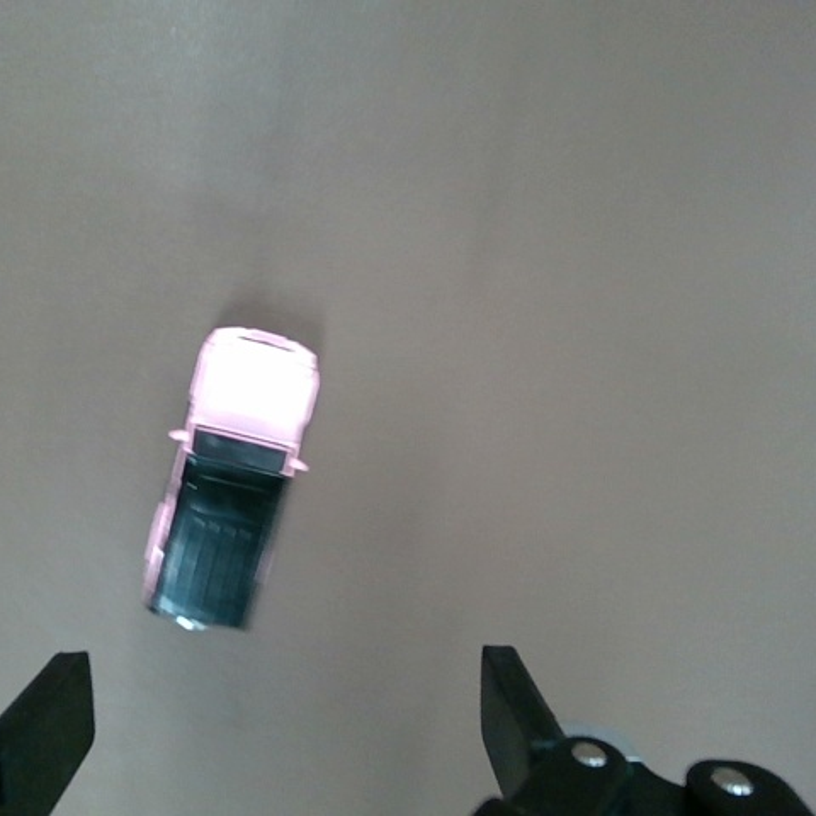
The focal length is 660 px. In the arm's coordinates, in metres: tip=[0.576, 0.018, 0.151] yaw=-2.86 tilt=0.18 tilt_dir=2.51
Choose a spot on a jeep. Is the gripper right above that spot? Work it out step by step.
Jeep: pixel (230, 485)
Spot straight below the gripper: (275, 503)
Gap right in the picture ≈ -0.017 m
Gap up in the picture ≈ 0.009 m
Picture right, in the arm's axes = (cos(yaw), sin(yaw)) = (cos(-2.86), sin(-2.86)) = (-0.961, -0.278)
Picture up, in the arm's axes = (-sin(yaw), cos(yaw)) = (0.278, -0.961)
Move = gap right × picture right + gap up × picture up = -0.017 × (-0.961, -0.278) + 0.009 × (0.278, -0.961) = (0.019, -0.004) m
Goal = tip + move = (0.576, 0.018) + (0.019, -0.004) = (0.595, 0.014) m
Distance to move = √(0.019² + (-0.004)²) = 0.019 m
Lined up (within 0.02 m)? 0.019 < 0.02, so yes
